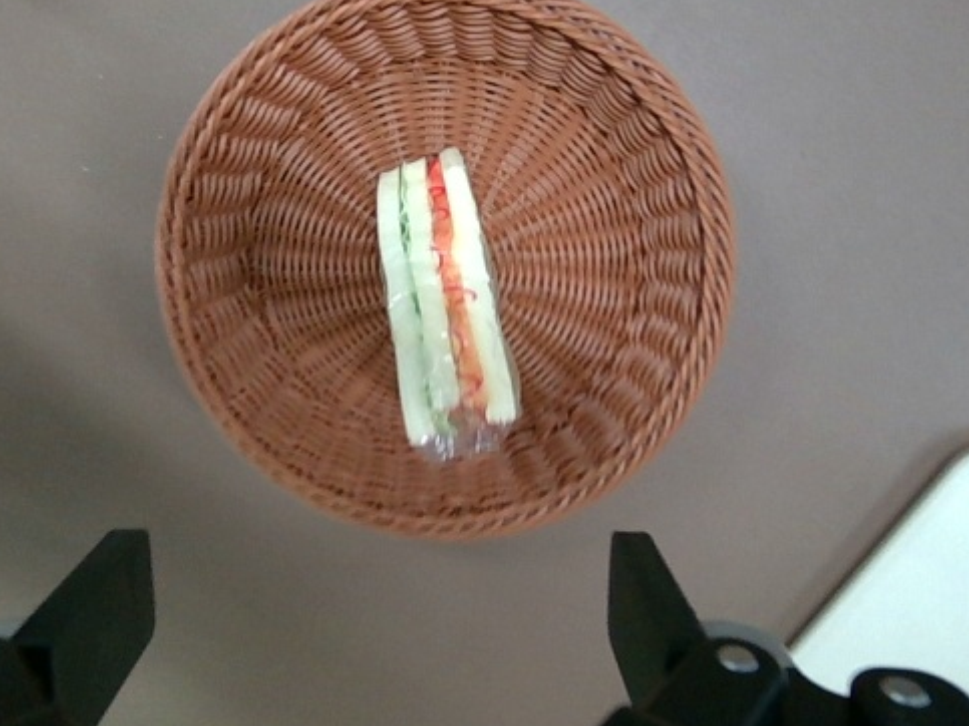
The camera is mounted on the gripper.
> Should the gripper move right or left so that it ends up closer to the basket located at <279, 163>?
Left.
> To bring the basket located at <279, 163> to the sandwich, should the robot move it toward the left or the right side of the image?
Right.
> If the gripper were moved 81 millimetres forward, would its fingertips pass beyond the sandwich?
No.
